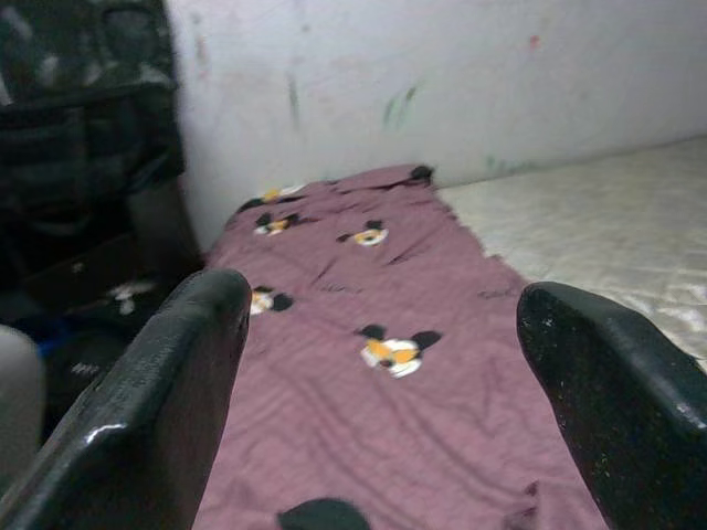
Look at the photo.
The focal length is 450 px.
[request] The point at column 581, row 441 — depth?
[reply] Approximately 0.079 meters.
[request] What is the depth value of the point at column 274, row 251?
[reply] Approximately 1.092 meters.
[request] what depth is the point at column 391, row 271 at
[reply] Approximately 0.922 meters.
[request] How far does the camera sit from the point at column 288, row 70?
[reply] Approximately 1.274 meters.
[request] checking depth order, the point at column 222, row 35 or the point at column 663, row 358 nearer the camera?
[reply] The point at column 663, row 358.
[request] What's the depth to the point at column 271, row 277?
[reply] Approximately 0.978 meters.
